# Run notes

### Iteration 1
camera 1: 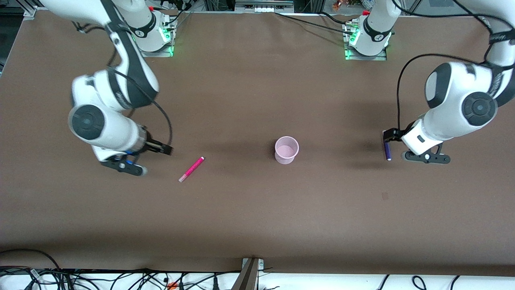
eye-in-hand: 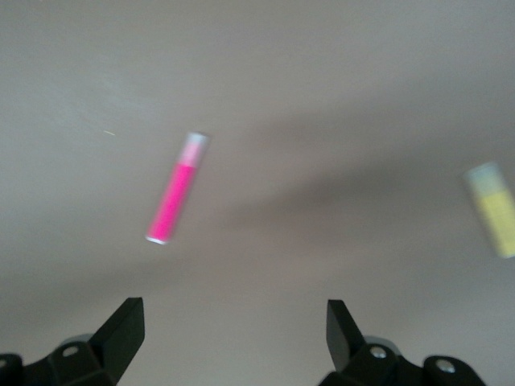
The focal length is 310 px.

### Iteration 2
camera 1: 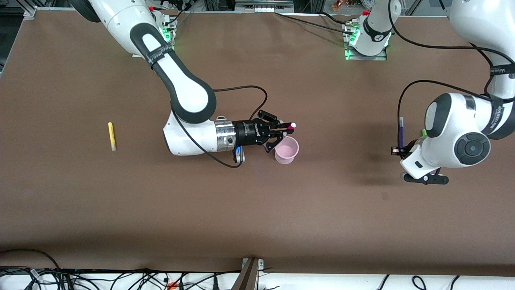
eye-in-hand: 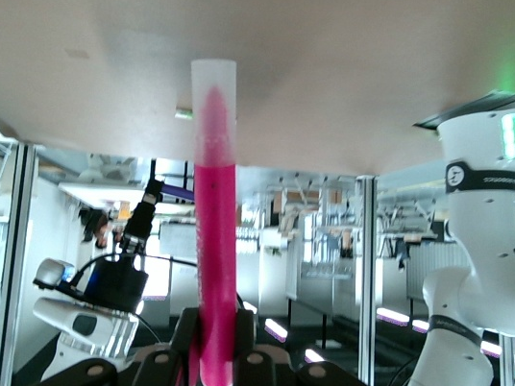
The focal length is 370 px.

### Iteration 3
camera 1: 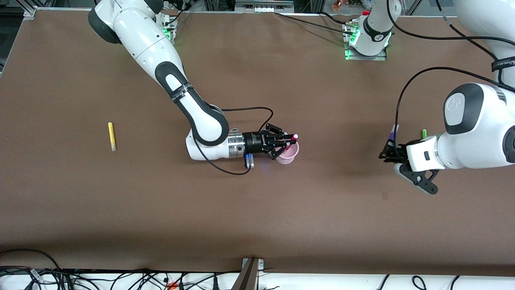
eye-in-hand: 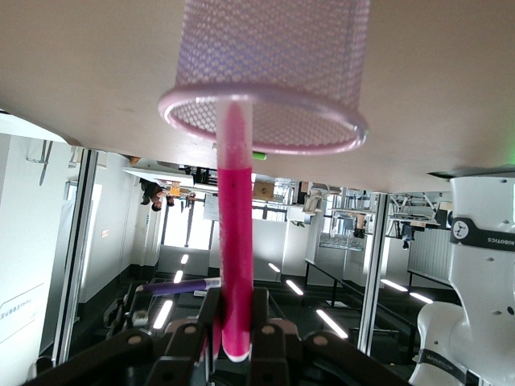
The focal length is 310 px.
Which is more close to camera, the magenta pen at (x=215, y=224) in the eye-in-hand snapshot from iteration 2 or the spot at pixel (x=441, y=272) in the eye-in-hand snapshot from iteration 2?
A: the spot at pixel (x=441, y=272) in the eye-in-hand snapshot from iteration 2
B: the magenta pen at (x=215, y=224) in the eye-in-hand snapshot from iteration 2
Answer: B
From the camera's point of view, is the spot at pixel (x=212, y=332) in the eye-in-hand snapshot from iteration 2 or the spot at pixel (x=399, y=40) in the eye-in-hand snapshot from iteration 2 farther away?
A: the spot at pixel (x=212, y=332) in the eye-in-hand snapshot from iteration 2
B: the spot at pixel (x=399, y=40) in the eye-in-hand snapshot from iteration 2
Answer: B
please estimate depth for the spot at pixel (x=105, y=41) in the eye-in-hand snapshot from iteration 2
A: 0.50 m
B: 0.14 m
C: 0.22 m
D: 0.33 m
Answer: A
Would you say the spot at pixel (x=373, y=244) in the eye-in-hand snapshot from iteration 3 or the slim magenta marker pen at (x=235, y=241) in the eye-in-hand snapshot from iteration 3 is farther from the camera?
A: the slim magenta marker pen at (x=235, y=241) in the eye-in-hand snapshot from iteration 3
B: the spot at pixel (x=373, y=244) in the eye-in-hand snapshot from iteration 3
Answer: B
